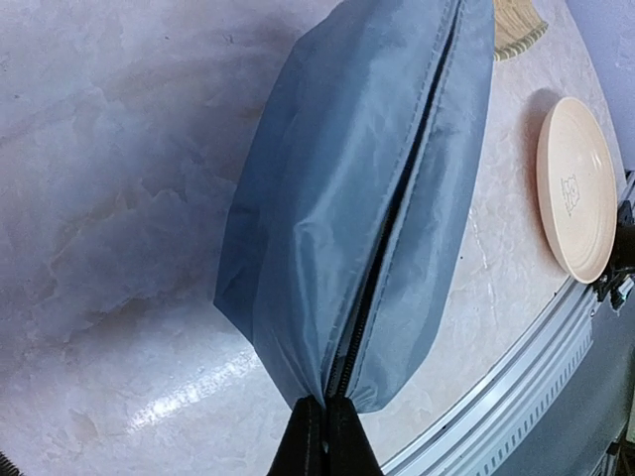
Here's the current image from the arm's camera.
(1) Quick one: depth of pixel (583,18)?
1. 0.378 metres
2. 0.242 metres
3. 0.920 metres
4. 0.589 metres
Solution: 1.
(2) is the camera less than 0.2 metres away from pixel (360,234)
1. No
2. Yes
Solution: 2.
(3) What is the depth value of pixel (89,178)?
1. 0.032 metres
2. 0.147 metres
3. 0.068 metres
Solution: 2.
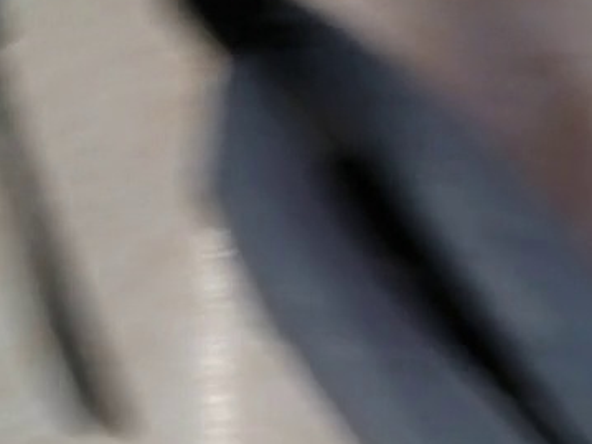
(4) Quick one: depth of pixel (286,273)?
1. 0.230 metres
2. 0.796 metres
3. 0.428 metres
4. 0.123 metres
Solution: 1.
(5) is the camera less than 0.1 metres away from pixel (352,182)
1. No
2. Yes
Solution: 1.
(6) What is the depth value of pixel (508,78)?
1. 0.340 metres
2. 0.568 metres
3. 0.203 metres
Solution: 1.
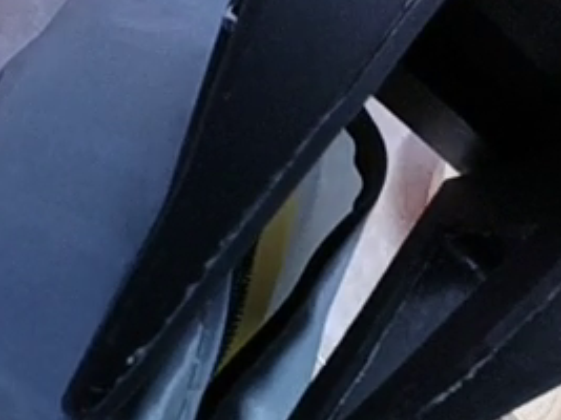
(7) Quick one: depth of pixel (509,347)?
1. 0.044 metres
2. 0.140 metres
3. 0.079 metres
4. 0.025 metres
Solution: 3.
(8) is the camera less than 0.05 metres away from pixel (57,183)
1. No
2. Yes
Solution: 1.
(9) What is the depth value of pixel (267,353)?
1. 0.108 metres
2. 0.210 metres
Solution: 1.
